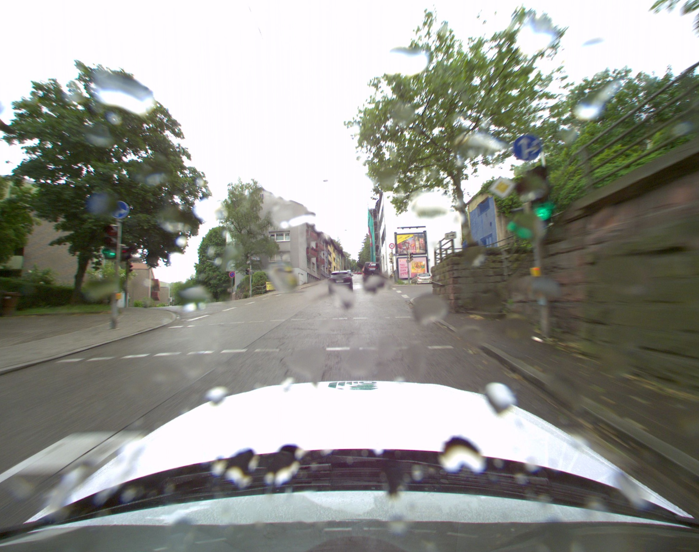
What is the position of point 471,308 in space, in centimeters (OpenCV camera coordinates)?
(388, 101, 954)

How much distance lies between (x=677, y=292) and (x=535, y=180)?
3.22 metres

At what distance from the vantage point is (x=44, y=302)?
15.8 m

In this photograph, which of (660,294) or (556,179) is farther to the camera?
(556,179)

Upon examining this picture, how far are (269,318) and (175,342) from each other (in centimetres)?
360

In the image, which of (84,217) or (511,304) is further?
(84,217)

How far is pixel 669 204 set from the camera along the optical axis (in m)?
3.64

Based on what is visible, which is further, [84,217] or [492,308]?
[84,217]

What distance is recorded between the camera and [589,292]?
4695 millimetres

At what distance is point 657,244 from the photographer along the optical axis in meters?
3.63

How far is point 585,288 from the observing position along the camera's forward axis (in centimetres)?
474

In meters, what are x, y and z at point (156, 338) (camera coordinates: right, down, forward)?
(-5.40, 1.71, 8.29)

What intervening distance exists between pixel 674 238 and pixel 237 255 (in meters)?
38.7

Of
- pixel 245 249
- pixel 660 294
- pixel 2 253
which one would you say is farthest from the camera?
pixel 245 249

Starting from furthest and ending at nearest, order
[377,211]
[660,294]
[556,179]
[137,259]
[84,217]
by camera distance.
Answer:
[137,259] > [377,211] > [84,217] > [556,179] > [660,294]

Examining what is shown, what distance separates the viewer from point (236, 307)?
15691mm

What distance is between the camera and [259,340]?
22.9ft

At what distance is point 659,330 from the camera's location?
354cm

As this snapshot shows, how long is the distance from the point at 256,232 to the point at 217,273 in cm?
2463

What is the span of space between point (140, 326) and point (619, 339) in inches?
492

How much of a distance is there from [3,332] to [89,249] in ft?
27.1

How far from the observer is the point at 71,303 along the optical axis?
1586 centimetres

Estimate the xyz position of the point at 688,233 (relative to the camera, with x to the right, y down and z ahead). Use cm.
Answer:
(379, -48, 333)
